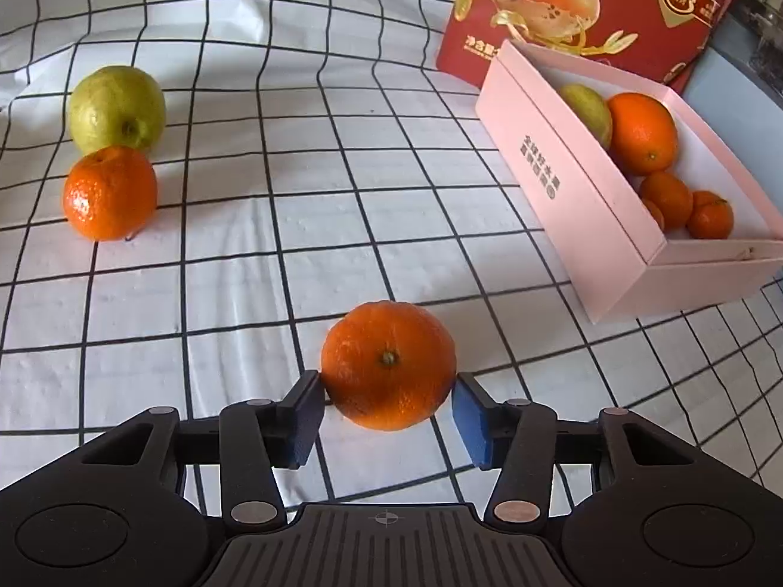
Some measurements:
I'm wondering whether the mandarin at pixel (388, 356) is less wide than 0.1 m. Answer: Yep.
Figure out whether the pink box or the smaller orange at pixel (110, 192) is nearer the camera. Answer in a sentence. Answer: Comparing the smaller orange at pixel (110, 192) with the pink box, the nearer to the camera is the smaller orange.
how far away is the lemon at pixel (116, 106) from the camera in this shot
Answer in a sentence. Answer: The range from the camera to the lemon at pixel (116, 106) is 0.186 m.
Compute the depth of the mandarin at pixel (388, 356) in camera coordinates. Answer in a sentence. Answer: From the lens, the mandarin at pixel (388, 356) is about 0.129 m away.
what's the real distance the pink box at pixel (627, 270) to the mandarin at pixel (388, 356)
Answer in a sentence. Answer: distance from the pink box at pixel (627, 270) to the mandarin at pixel (388, 356) is roughly 0.135 m
